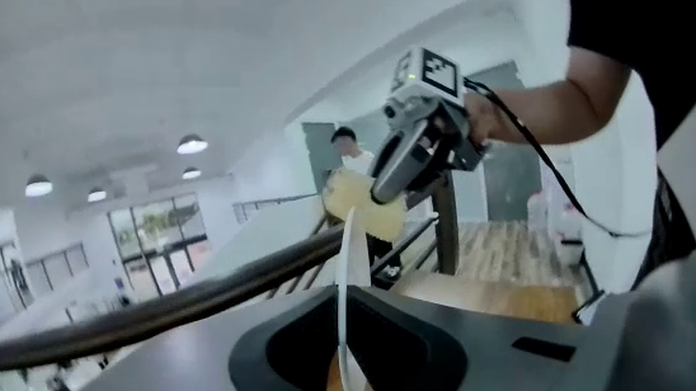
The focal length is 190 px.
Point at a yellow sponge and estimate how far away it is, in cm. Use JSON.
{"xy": [346, 189], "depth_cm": 19.9}
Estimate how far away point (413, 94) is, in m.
0.206
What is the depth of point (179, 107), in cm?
301.1
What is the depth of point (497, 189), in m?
2.564
